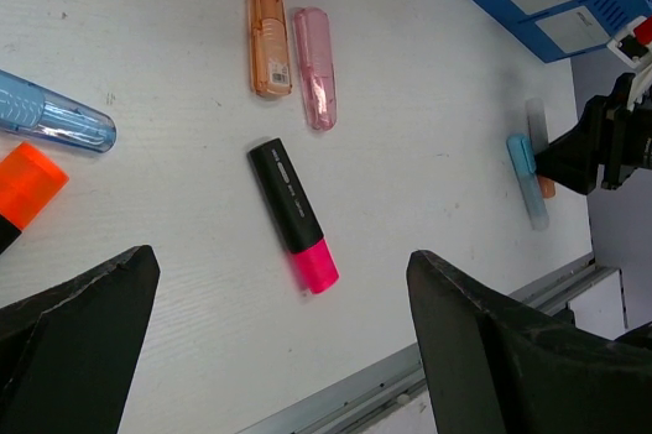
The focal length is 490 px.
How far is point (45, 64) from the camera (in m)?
0.235
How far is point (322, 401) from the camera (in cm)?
34.5
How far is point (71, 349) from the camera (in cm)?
9.6
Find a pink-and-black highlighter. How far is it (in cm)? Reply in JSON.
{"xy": [292, 214], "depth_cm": 31.2}
